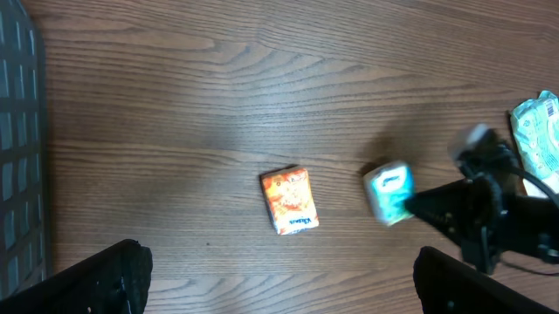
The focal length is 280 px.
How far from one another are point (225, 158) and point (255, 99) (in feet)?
0.252

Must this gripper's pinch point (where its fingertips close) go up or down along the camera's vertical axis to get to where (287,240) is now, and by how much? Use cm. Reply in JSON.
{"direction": "down", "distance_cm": 7.4}

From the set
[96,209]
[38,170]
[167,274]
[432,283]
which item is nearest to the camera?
[432,283]

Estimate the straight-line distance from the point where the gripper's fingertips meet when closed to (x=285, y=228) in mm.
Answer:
249

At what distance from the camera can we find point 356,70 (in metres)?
0.358

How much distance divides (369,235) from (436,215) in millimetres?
104

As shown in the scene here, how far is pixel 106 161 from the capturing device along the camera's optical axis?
0.992ft

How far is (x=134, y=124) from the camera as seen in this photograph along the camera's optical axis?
0.304 metres

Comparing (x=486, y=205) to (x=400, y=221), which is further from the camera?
(x=400, y=221)

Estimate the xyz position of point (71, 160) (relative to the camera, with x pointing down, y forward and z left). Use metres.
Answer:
(0.003, 0.294, 0.220)

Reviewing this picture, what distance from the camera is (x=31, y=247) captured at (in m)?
0.242

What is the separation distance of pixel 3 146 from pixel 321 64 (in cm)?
30.4

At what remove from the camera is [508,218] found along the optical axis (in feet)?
0.862

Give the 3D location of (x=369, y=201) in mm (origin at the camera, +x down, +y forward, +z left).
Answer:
(59, 387, -121)

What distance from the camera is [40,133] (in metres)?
0.266

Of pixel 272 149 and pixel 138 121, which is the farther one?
pixel 272 149

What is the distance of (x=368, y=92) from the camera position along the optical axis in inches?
14.43

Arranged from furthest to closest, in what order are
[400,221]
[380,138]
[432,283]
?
1. [400,221]
2. [380,138]
3. [432,283]

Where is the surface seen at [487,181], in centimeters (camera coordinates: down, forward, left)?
(2.3, 26.3, -19.4)

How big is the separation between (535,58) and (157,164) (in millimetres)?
560

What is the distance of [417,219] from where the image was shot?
41.7 centimetres

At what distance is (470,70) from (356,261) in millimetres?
317

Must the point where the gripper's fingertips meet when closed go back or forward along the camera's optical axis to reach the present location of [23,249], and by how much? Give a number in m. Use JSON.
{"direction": "forward", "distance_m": 0.130}

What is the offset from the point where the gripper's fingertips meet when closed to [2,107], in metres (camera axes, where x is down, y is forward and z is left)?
(-0.068, 0.098, 0.191)

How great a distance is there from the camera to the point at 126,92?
29.7 centimetres

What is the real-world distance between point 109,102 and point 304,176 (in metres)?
0.224

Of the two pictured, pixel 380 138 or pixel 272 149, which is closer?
pixel 272 149
